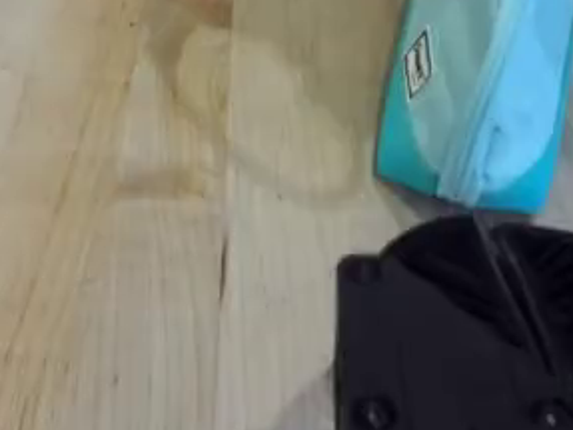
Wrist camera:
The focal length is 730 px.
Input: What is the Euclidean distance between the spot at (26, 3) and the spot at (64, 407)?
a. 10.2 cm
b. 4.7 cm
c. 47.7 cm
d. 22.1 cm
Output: d. 22.1 cm
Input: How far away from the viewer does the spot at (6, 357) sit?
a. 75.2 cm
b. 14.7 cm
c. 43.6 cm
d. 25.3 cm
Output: d. 25.3 cm
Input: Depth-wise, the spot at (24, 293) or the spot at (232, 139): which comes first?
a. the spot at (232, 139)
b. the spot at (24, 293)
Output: b. the spot at (24, 293)
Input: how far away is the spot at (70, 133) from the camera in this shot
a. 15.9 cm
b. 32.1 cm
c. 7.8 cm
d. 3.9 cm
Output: b. 32.1 cm
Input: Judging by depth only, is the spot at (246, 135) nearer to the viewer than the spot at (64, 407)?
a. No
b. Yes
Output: a. No
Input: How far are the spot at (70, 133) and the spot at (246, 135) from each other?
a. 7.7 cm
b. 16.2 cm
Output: a. 7.7 cm
